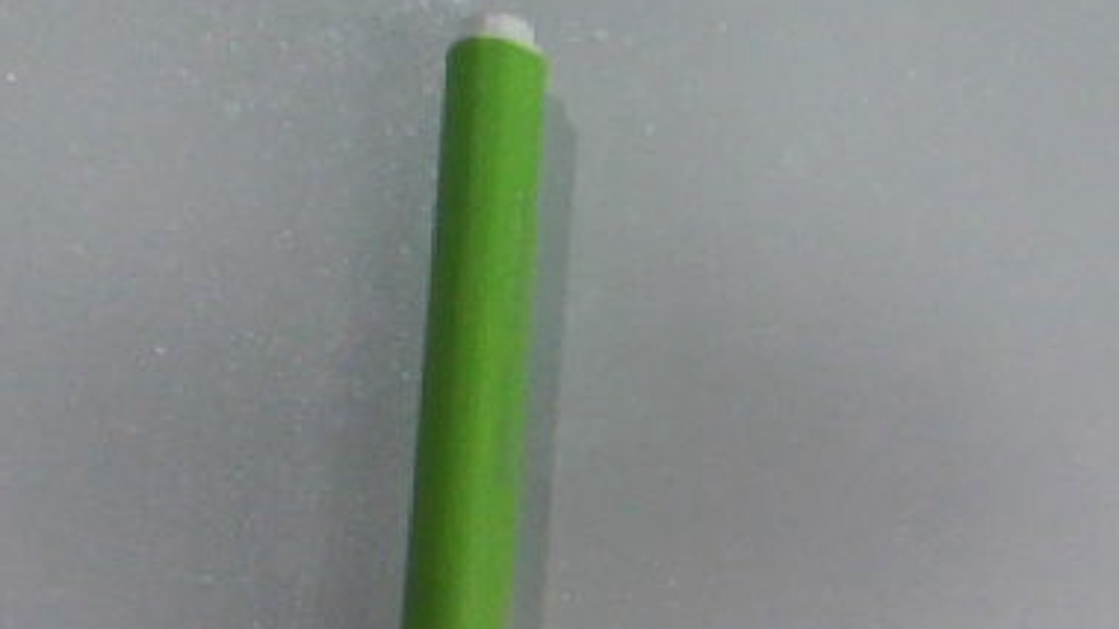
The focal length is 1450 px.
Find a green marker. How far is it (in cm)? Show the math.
Pixel: (473, 391)
Edges: (425, 333), (528, 341)
Apparent size = √((528 - 425)² + (341 - 333)²) = 103 px
Physical size ≈ 1.6 cm
Depth = focal length × physical size / apparent size = 1450 × 1.6 / 103 = 22.5 cm
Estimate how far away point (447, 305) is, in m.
0.224
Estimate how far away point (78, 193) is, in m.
0.241
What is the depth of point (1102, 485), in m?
0.229
